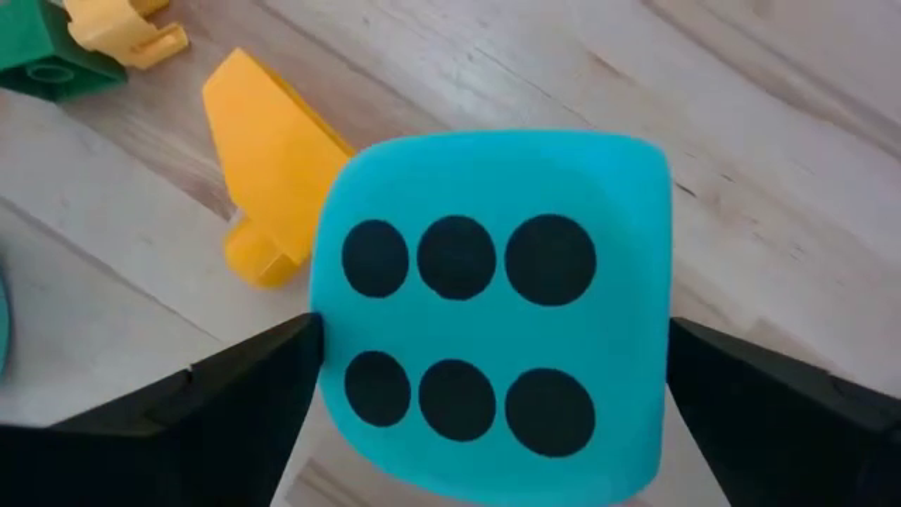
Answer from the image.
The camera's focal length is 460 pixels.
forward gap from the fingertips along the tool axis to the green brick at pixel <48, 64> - 72 mm
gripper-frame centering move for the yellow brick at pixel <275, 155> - left by 66 mm, then up by 34 mm
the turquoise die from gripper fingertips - 15 mm
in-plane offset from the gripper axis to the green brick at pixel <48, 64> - left by 147 mm, then up by 62 mm
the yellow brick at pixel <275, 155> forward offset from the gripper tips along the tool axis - 52 mm
